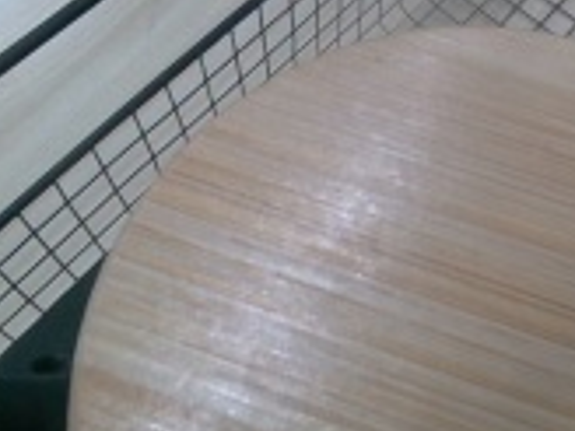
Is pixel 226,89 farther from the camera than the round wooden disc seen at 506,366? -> Yep
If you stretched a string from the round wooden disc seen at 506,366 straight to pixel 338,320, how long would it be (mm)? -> My estimate is 15 millimetres.
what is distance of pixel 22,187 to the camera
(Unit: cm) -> Approximately 30.0 centimetres.
